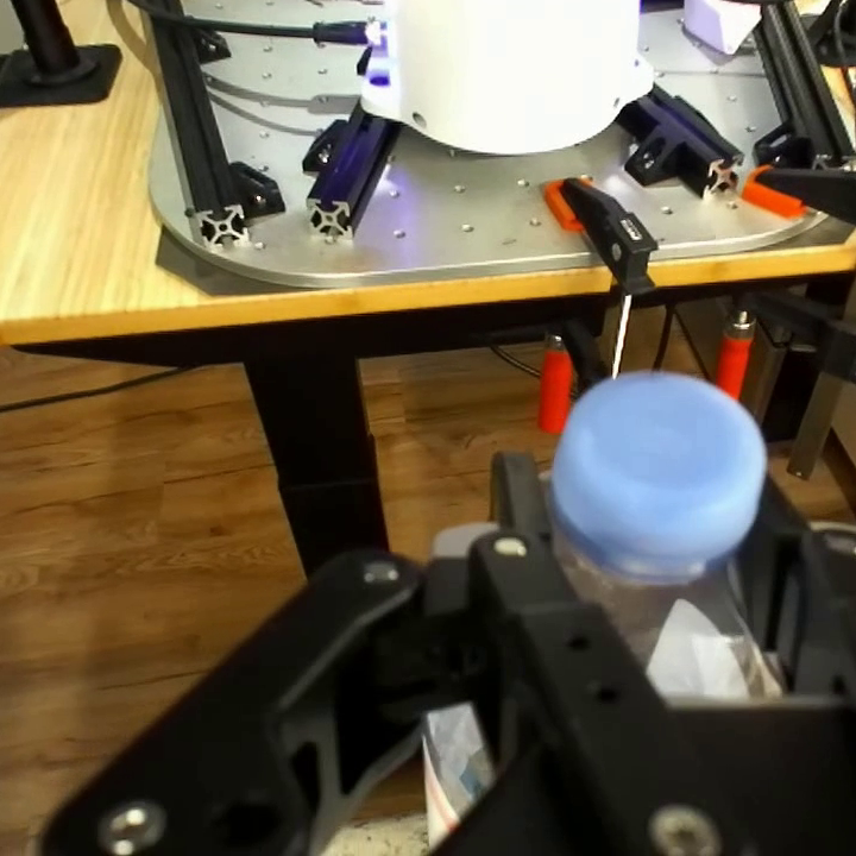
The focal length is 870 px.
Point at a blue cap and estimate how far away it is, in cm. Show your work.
Pixel: (661, 447)
Endpoints: (556, 451), (759, 501)
Size in pixels = sqrt((759 - 556)^2 + (501 - 451)^2) = 209 px
Actual size: about 3.4 cm
Depth = focal length * actual size / size in pixels = 870 * 3.4 / 209 = 14.2 cm
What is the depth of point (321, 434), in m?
0.659
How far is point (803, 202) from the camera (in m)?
0.510
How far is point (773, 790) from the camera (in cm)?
8.5
